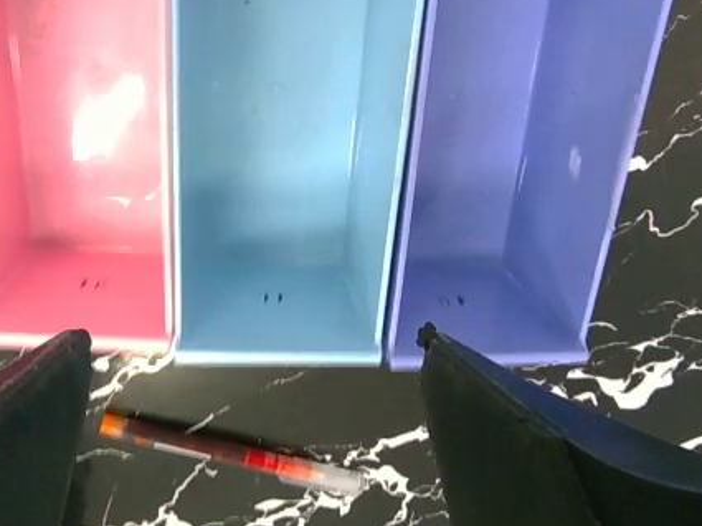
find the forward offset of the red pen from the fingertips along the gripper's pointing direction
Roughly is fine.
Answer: 6cm.
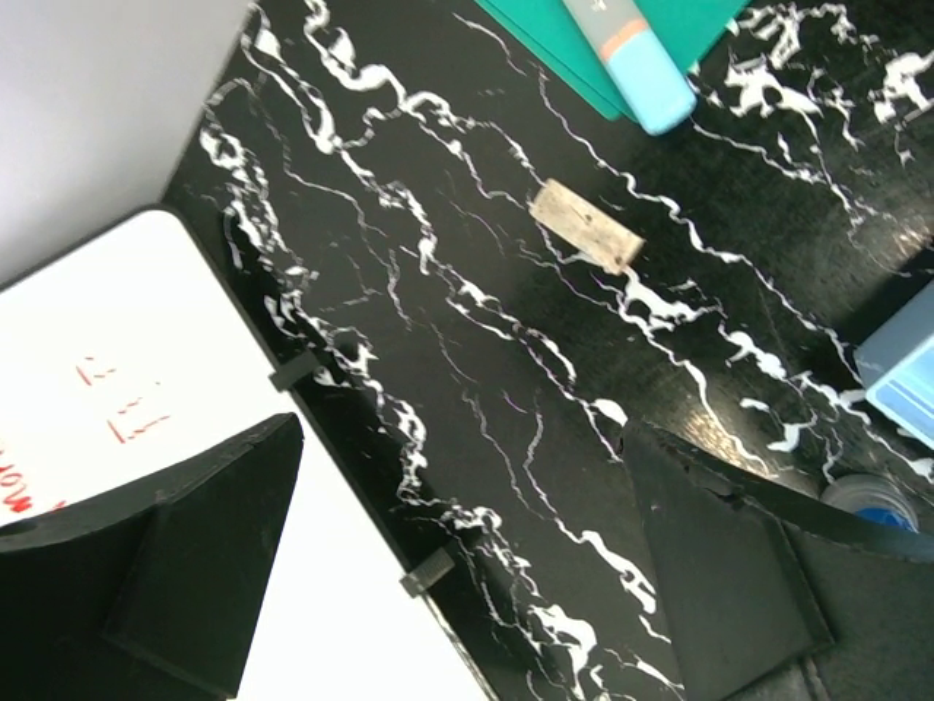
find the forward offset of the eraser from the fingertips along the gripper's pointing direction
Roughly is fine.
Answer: 14cm.
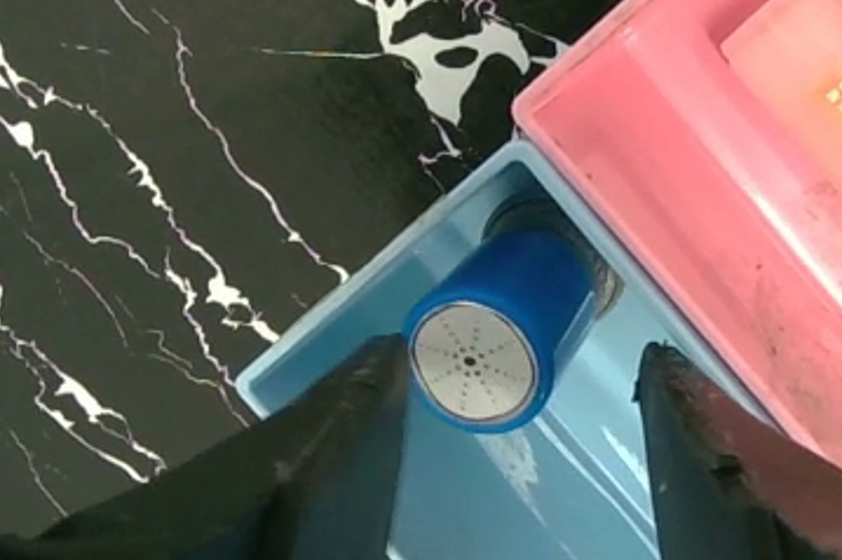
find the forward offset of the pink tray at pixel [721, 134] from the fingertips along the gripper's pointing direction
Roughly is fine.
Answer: 6cm.
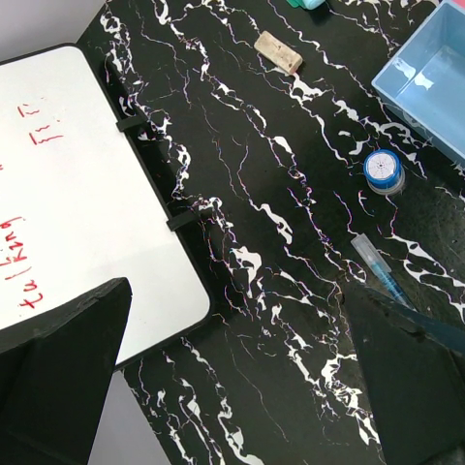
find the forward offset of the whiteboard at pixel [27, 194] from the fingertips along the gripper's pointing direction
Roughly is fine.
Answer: 22cm.
